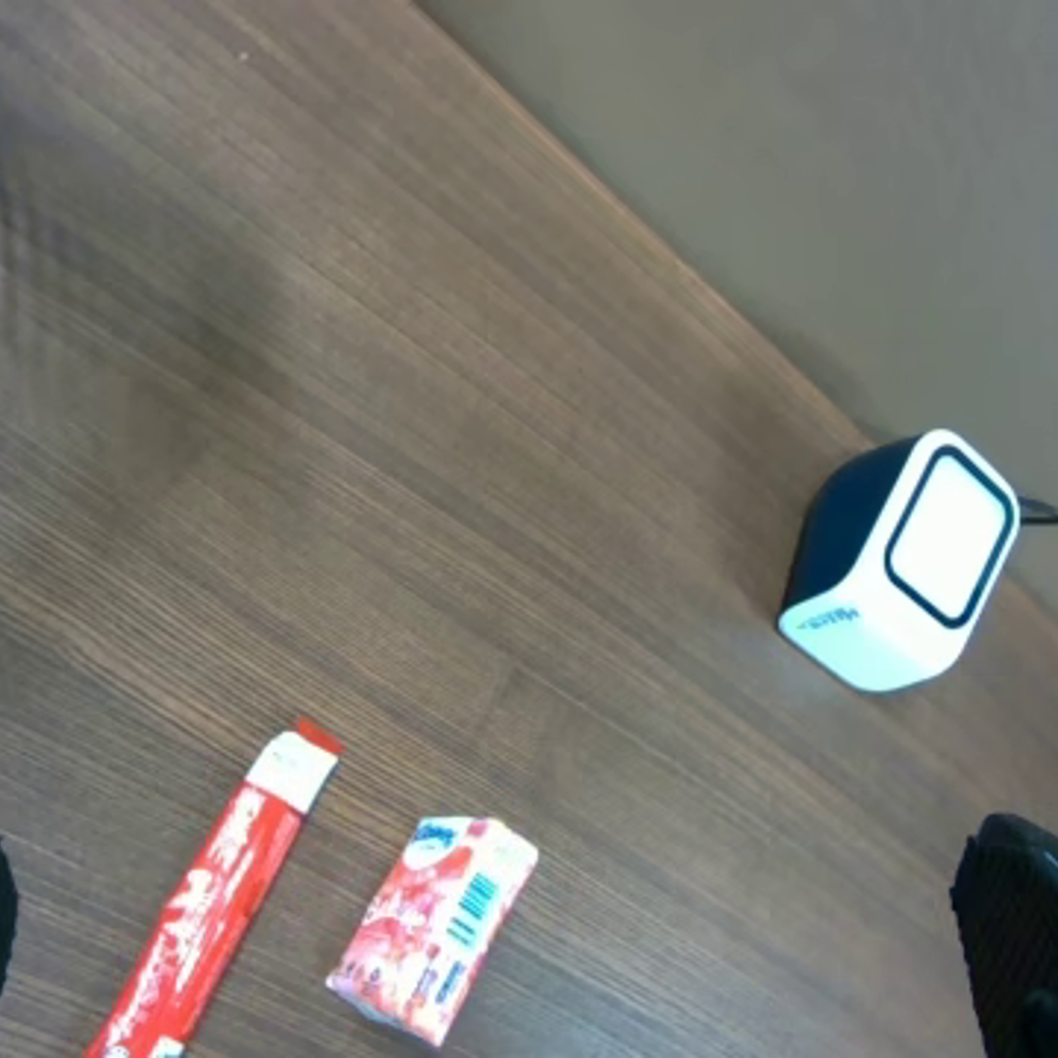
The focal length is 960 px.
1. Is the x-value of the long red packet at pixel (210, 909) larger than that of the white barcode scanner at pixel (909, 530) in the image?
no
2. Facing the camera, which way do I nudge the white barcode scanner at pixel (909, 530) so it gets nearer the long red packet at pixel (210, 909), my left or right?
right
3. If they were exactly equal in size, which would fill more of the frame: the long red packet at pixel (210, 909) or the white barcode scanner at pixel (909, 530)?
the long red packet
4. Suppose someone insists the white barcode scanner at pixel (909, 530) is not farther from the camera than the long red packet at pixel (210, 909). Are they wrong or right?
wrong
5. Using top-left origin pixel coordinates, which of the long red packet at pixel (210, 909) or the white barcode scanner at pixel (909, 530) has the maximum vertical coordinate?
the long red packet
